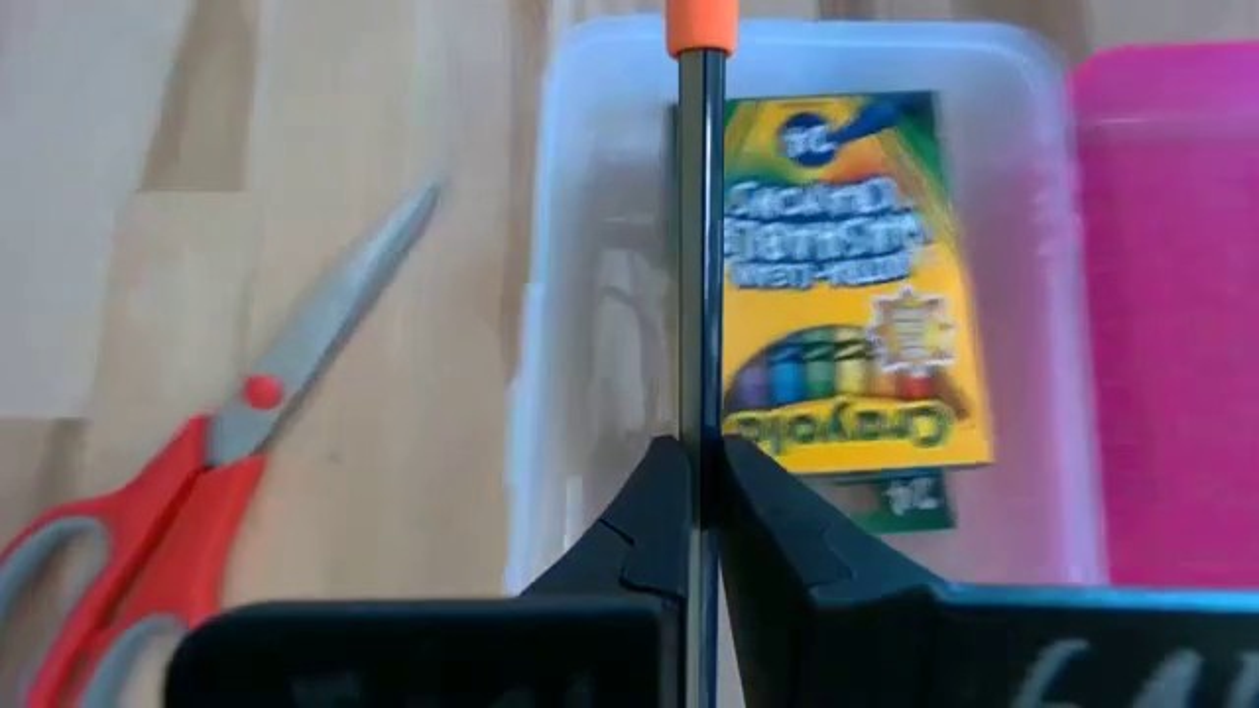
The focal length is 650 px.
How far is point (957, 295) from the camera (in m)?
0.155
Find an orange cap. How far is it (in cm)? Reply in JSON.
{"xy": [715, 36], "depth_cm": 9.0}
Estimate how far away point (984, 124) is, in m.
0.169
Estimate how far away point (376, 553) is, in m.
0.176
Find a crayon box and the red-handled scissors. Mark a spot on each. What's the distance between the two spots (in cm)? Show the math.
Crayon box: pixel (850, 341), depth ≈ 15.4 cm
Red-handled scissors: pixel (164, 522), depth ≈ 17.3 cm
Gap in the image plane ≈ 18.7 cm
Depth gap = 17.3 − 15.4 = 1.9 cm
Total distance = √(gap in the image plane² + depth gap²) = √(18.7² + 1.9²) = 18.8 cm
